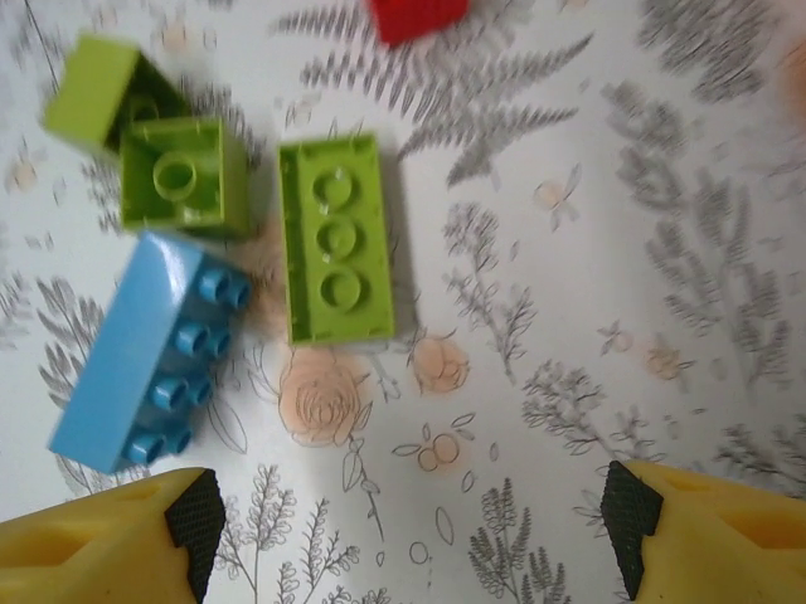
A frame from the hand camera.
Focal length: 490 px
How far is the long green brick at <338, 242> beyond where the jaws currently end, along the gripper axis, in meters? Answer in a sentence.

The gripper's remaining advance to be level with the long green brick at <338, 242> is 0.076 meters.

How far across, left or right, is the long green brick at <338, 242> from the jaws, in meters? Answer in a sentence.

For the fingers to line up with the long green brick at <338, 242>, the hand should shift 0.022 meters left.

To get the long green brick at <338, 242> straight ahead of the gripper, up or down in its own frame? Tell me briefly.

The gripper should go up.

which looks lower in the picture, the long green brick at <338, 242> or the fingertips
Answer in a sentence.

In the picture, the fingertips appear lower than the long green brick at <338, 242>.

